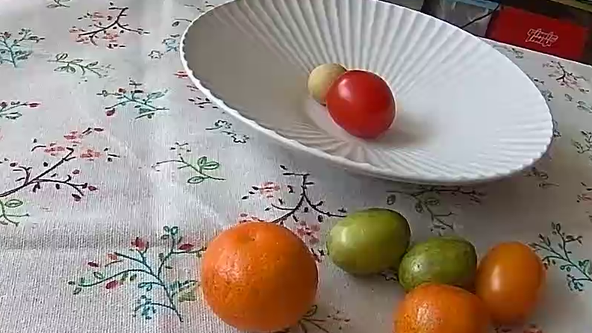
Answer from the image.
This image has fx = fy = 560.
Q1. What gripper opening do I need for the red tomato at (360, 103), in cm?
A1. 3.7 cm

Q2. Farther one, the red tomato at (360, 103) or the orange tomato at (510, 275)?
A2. the red tomato

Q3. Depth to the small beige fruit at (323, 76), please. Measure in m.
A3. 0.304 m

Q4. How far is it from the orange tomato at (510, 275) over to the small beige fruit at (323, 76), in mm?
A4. 156 mm

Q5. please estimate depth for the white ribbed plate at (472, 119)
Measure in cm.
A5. 29.4 cm

